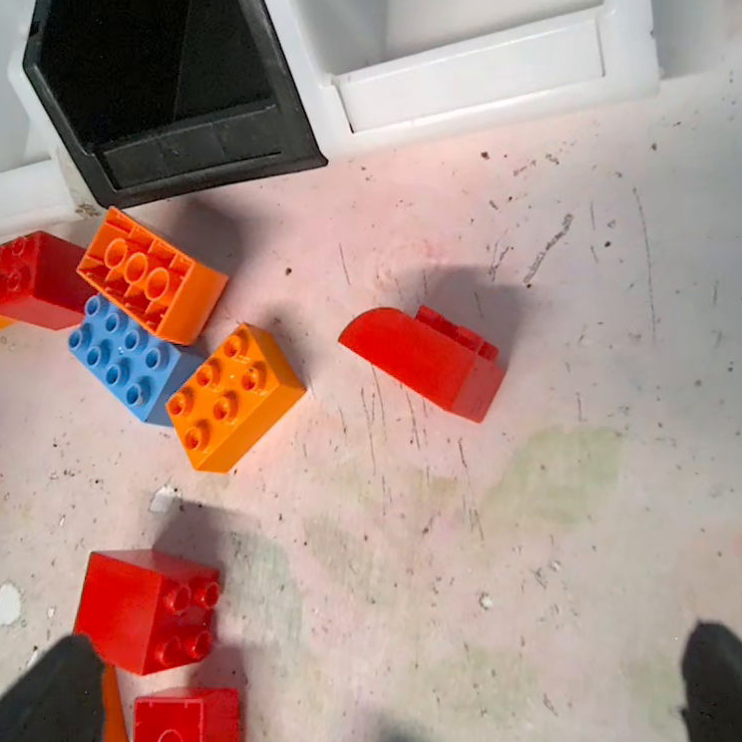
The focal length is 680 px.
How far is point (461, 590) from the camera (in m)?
0.225
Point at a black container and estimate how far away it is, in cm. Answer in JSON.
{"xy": [154, 59], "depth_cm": 34.1}
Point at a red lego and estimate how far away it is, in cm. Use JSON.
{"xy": [147, 603], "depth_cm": 24.2}
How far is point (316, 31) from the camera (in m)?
0.243
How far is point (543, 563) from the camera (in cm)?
21.5
